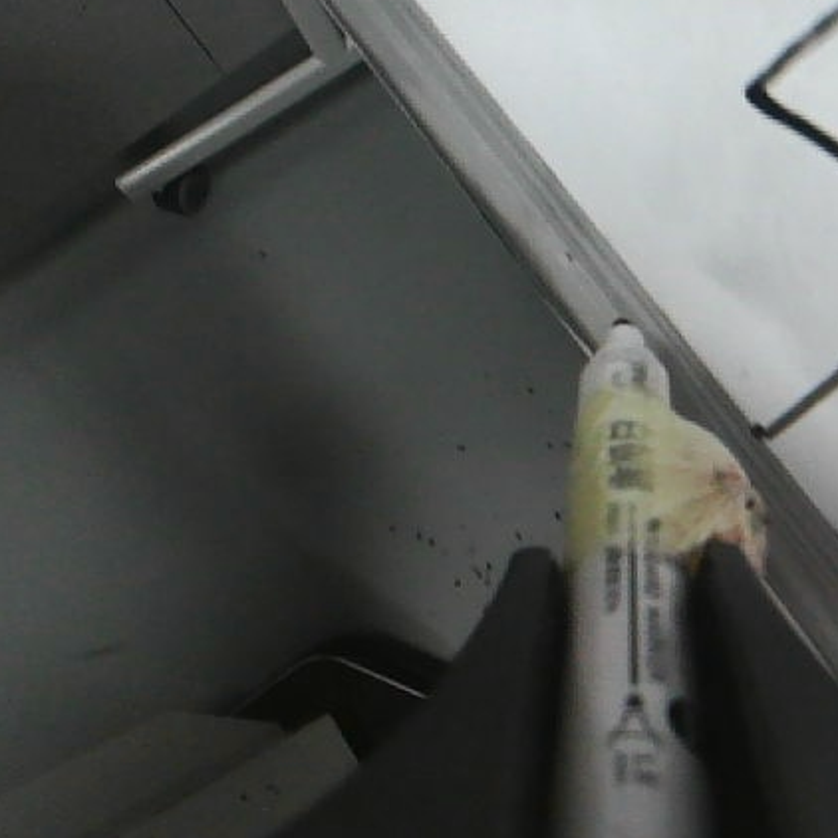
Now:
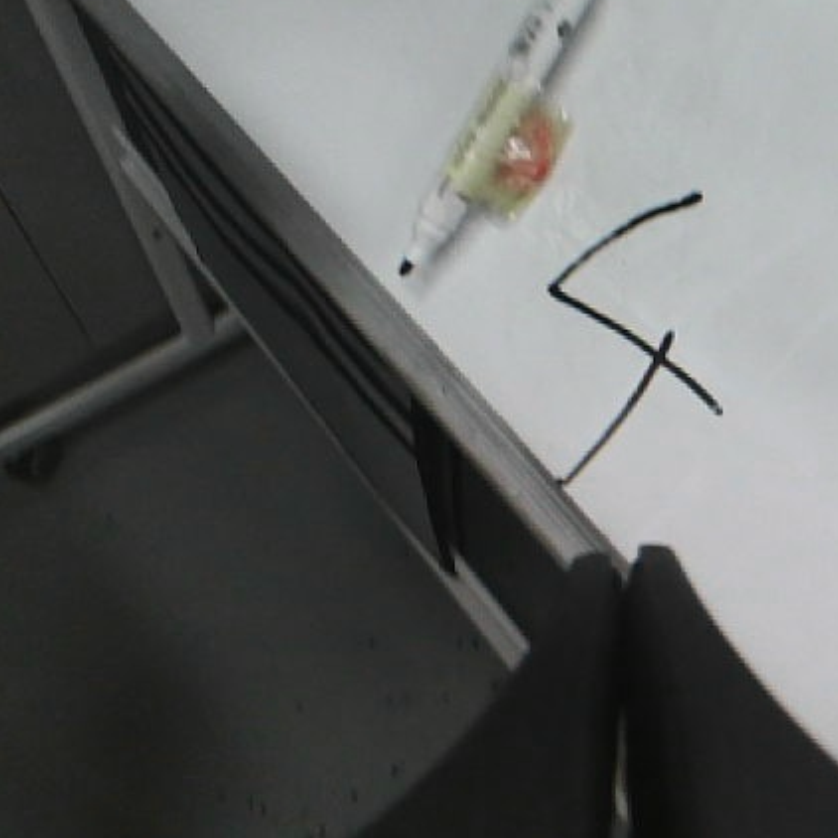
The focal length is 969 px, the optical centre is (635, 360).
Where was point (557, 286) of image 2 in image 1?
[762, 87]
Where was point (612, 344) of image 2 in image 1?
out of view
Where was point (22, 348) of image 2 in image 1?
[148, 74]
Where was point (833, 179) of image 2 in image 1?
out of view
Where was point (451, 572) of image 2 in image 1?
hidden
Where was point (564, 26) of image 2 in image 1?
out of view
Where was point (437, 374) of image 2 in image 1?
[558, 227]
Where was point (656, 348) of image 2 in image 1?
out of view
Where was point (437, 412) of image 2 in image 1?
[559, 290]
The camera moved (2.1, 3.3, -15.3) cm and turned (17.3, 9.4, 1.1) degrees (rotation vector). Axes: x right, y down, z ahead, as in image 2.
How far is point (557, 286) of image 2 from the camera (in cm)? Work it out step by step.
Match in image 1: (762, 87)
Lens distortion: small
Without the rotation = (762, 87) rotated by (-17.3, -9.4, -1.1) degrees = (597, 387)
Parallax in y = 387 - 286 = 101 px
Pixels from centre = 387 - 360 = 27 px
Depth = (focal length × move down - pixels from centre × move ahead) / parallax = (969 × 3.3 - 27 × (-15.3)) / 101 = (3197.7 - (-413.1)) / 101 = 3610.8 / 101 = 35.8 cm
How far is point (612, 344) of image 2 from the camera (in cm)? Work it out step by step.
Match in image 1: out of view, so can't triangulate
Depth ≈ 34.2 cm
